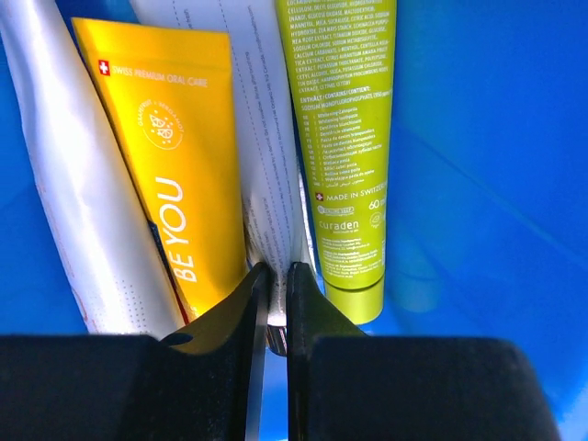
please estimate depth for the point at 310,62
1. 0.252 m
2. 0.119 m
2
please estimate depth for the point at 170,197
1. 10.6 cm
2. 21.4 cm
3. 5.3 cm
1
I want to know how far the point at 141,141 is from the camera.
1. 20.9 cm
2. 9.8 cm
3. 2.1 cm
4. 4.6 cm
2
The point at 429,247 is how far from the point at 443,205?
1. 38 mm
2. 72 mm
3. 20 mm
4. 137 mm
3
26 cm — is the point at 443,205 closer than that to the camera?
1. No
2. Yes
2
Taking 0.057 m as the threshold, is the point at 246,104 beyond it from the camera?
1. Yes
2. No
1
